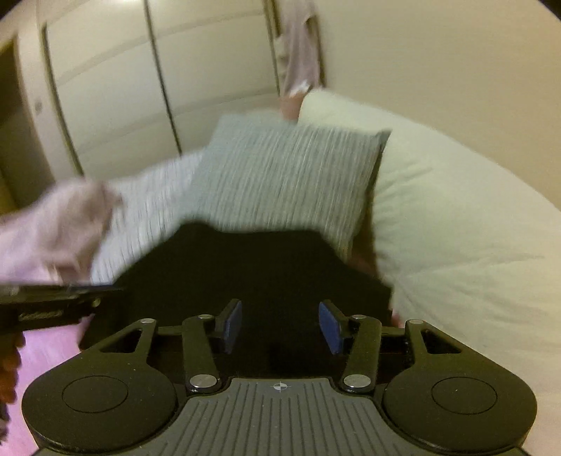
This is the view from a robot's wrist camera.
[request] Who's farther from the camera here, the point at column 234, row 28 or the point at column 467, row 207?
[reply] The point at column 234, row 28
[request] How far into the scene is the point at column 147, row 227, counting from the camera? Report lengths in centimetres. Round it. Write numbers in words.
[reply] Sixty-two centimetres
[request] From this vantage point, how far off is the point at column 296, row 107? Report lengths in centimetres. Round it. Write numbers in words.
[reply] One hundred seven centimetres
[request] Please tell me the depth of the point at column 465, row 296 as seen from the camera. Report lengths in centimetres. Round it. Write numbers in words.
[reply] Twenty-six centimetres
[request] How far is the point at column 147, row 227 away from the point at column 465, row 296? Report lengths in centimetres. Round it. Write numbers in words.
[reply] Sixty-eight centimetres
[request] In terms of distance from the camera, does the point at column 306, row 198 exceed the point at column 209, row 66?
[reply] No
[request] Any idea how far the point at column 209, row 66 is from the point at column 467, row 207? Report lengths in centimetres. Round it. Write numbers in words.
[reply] One hundred eighty-one centimetres
